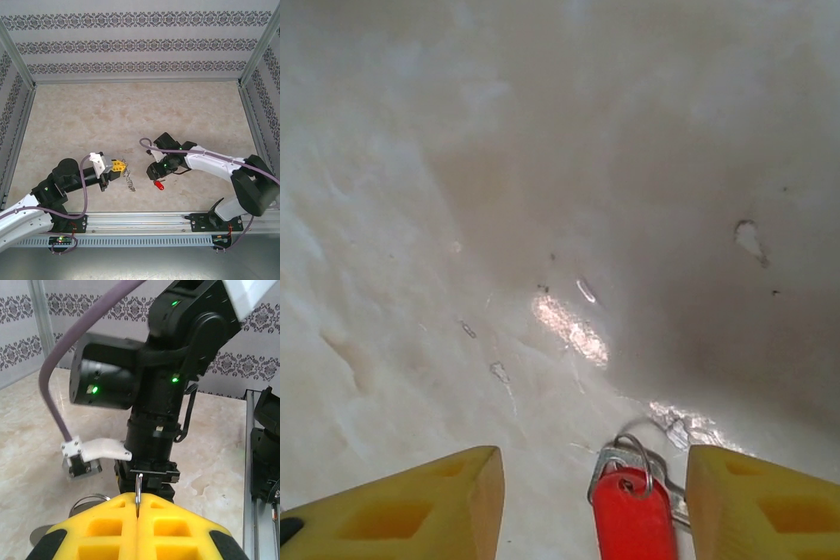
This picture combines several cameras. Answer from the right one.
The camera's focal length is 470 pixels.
How far are you from the red tag @ (634, 529)? Measure from the fingertips.
=> approximately 1.9 in
